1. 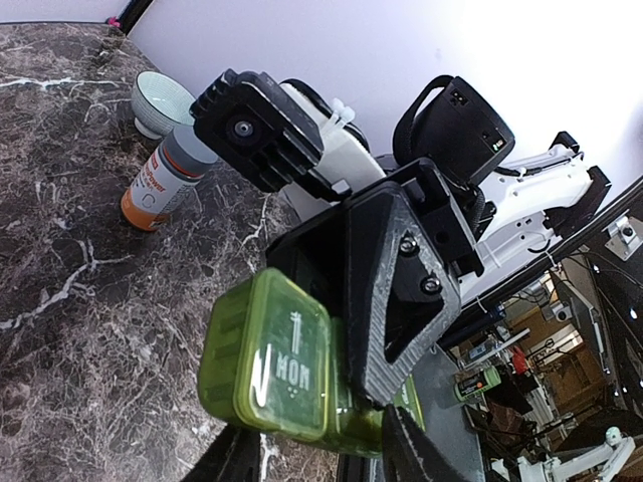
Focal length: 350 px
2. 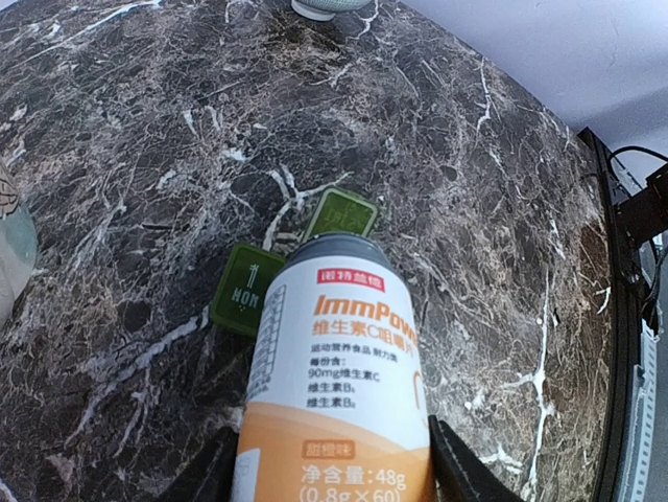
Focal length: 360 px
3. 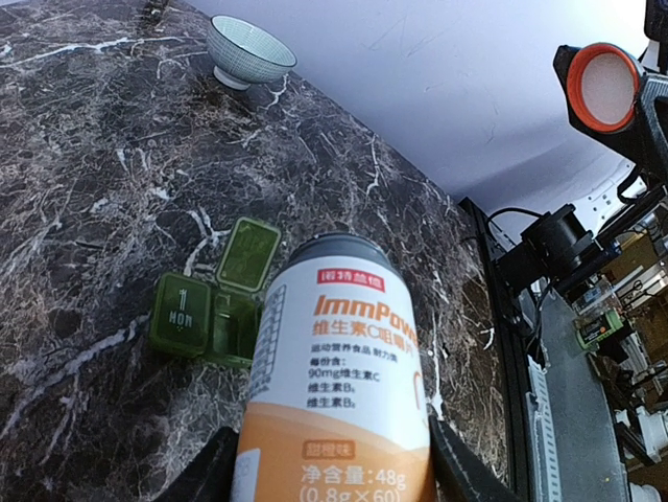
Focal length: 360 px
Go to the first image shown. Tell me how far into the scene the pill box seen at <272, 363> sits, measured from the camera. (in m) The pill box seen at <272, 363> sits 0.076 metres from the camera.
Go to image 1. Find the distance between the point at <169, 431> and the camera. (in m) The camera's distance to the point at <169, 431> comes out to 0.226 metres.
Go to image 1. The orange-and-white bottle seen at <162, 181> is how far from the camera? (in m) The camera sees the orange-and-white bottle seen at <162, 181> at a depth of 0.287 metres.
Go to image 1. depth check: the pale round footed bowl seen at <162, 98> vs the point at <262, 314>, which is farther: Comparing the point at <262, 314> and the pale round footed bowl seen at <162, 98>, the more distant object is the pale round footed bowl seen at <162, 98>.
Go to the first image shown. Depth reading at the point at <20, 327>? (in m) The point at <20, 327> has a depth from the camera of 0.177 metres.
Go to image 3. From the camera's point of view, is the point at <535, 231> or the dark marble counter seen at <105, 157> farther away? Comparing how far the dark marble counter seen at <105, 157> and the point at <535, 231> are from the camera, the farther is the point at <535, 231>.
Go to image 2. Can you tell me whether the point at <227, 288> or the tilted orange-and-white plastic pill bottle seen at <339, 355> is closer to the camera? From the camera's viewpoint, the closer of the point at <227, 288> and the tilted orange-and-white plastic pill bottle seen at <339, 355> is the tilted orange-and-white plastic pill bottle seen at <339, 355>.
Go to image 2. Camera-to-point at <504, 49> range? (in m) Measured from the camera, the point at <504, 49> is 0.454 metres away.
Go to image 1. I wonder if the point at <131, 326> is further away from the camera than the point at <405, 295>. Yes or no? Yes.
